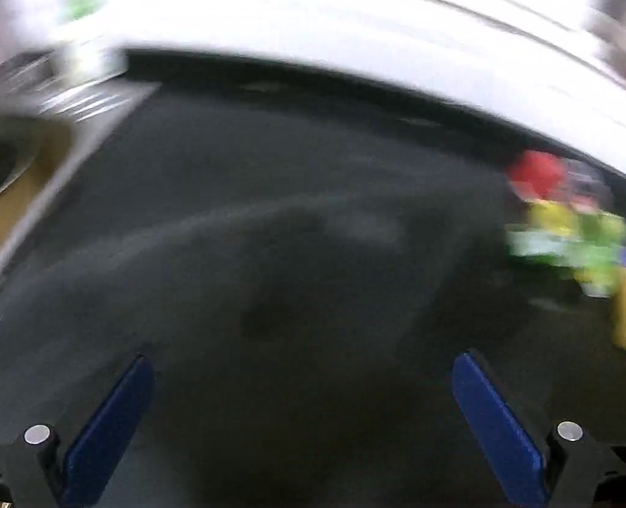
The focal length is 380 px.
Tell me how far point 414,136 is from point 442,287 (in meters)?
0.23

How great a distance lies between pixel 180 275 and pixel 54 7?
1.553ft

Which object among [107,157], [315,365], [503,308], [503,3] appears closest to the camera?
[315,365]

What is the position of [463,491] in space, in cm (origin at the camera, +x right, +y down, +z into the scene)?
(10.6, 16.5, 20.8)

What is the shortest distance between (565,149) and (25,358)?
0.67 m

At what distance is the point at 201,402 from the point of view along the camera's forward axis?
22.5 cm

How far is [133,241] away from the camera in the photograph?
0.29 m

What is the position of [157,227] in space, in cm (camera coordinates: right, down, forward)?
(-13.4, -2.3, 30.5)

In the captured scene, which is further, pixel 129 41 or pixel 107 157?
pixel 129 41

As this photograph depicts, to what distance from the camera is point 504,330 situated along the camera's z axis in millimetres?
294

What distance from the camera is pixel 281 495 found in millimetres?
196

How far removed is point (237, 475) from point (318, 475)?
0.165 feet

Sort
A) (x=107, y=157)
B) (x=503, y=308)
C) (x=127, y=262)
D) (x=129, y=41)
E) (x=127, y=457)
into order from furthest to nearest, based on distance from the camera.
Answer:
(x=129, y=41)
(x=107, y=157)
(x=503, y=308)
(x=127, y=262)
(x=127, y=457)

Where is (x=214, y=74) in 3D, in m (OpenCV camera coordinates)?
(-0.135, -0.249, 0.465)

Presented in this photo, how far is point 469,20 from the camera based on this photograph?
0.36m

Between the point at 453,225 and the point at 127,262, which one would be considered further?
the point at 453,225

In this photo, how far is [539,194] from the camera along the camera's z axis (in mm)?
402

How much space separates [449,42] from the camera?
391mm

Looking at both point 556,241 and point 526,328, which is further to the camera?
point 556,241

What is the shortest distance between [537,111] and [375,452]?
0.47 m

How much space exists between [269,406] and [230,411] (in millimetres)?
26

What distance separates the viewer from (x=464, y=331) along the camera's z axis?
28.8 centimetres

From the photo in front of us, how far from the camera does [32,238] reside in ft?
0.90
